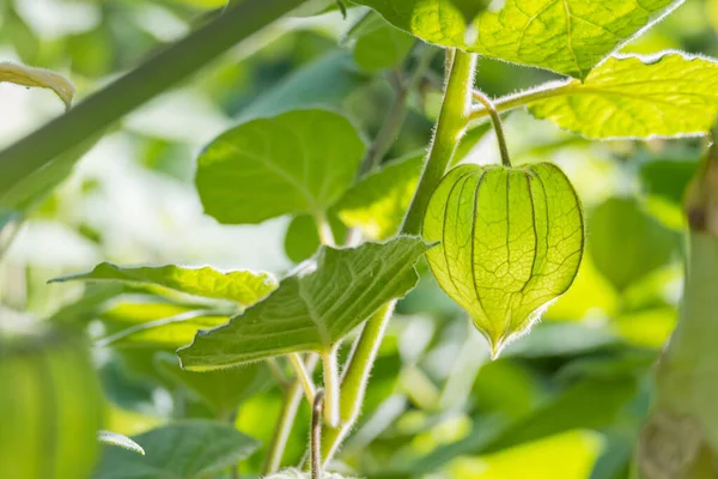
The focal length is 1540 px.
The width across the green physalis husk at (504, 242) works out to 4 centimetres.
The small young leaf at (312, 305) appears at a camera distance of 32 centimetres.
